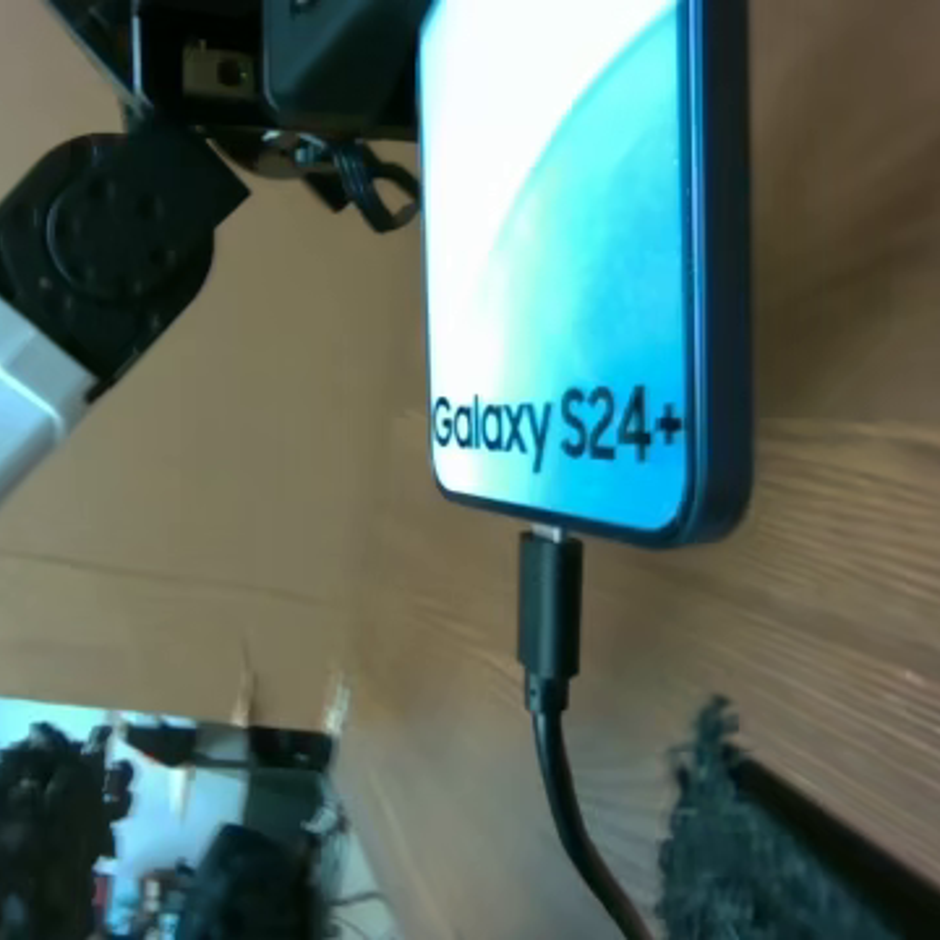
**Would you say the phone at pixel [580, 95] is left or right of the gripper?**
right

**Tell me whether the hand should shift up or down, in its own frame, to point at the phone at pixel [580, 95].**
up

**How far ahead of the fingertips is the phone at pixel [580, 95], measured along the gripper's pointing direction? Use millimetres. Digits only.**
49

